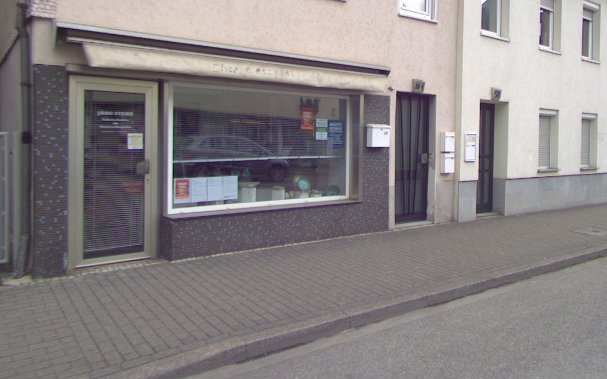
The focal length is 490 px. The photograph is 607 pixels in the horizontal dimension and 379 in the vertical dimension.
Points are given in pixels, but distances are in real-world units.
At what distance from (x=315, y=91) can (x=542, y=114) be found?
589 cm

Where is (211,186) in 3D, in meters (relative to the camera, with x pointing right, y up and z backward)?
(-1.17, 0.04, -6.38)

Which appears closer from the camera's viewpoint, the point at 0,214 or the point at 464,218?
the point at 0,214

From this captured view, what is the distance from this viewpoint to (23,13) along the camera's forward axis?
191 inches

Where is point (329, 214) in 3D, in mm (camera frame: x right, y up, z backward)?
(379, -342, -7136)

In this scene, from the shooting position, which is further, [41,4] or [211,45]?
[211,45]

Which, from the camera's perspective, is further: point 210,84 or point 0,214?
point 210,84

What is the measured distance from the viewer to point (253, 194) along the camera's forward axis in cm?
790

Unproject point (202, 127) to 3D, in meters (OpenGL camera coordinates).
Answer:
(-2.49, 1.48, -12.28)

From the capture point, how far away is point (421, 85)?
25.7ft

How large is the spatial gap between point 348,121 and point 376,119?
433 mm

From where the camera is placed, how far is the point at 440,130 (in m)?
8.37

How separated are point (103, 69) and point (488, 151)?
7199 millimetres

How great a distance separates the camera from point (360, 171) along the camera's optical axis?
738cm

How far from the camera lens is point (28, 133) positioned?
5.06 metres

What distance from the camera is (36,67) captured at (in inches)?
194

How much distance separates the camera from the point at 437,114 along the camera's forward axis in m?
8.34

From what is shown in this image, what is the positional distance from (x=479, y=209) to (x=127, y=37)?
700cm

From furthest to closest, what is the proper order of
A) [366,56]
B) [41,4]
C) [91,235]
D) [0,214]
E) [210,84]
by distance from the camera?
1. [91,235]
2. [366,56]
3. [210,84]
4. [0,214]
5. [41,4]

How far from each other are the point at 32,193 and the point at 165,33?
6.92 ft

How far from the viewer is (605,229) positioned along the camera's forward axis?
825 centimetres

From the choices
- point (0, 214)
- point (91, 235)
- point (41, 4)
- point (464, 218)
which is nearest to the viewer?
point (41, 4)

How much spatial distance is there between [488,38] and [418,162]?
8.90ft
